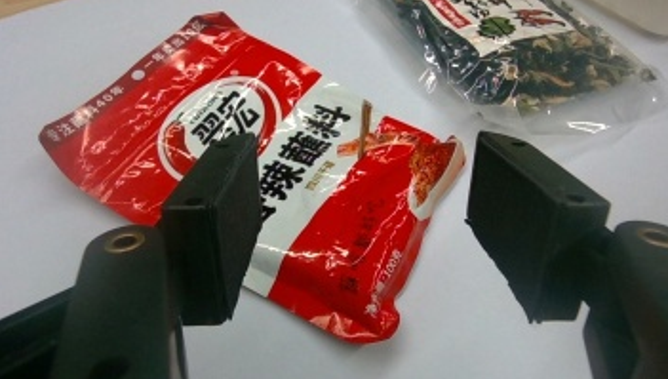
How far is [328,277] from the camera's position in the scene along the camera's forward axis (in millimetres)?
200

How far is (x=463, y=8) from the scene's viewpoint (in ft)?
1.071

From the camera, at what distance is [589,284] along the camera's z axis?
0.251ft

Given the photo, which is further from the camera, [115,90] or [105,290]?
[115,90]

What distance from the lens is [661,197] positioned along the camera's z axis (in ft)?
0.866

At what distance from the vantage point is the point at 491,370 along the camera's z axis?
0.197 meters

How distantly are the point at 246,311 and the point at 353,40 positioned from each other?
23.0 cm

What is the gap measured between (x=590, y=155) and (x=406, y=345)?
0.191 metres

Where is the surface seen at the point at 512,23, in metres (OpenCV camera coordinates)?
(0.138, -0.128, 0.313)

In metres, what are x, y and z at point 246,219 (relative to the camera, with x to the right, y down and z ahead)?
(-0.020, 0.007, 0.097)

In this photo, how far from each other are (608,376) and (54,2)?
1.508 ft

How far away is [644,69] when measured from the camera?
0.316 m

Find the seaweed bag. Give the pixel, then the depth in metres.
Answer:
(510, 35), 0.301 metres

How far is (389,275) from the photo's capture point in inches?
7.98

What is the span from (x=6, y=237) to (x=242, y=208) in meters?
0.196

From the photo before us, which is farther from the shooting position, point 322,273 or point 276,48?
point 276,48

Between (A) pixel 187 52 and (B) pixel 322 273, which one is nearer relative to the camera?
(B) pixel 322 273

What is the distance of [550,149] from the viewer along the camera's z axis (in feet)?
0.907
